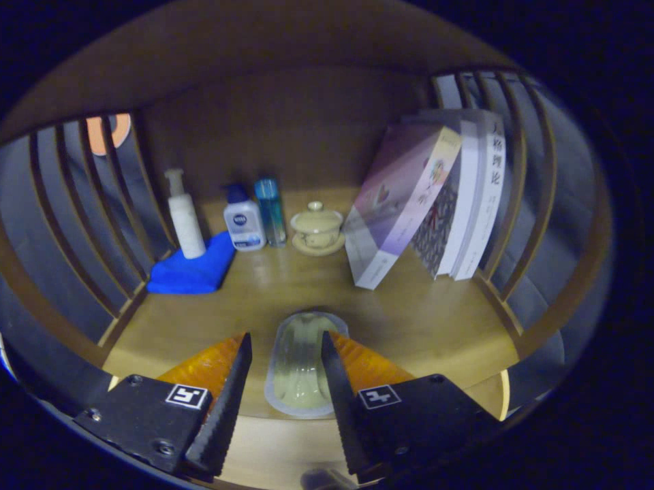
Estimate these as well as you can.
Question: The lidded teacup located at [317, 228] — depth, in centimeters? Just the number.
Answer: 31.7

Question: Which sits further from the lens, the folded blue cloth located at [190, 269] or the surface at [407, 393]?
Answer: folded blue cloth located at [190, 269]

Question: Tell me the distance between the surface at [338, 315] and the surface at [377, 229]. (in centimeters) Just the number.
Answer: 12.6

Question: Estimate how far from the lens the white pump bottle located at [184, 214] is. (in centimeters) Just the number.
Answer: 30.8

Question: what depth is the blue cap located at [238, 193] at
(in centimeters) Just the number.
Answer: 31.0

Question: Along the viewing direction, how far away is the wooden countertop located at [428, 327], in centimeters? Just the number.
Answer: 21.3

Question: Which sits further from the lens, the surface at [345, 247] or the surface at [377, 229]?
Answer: surface at [345, 247]

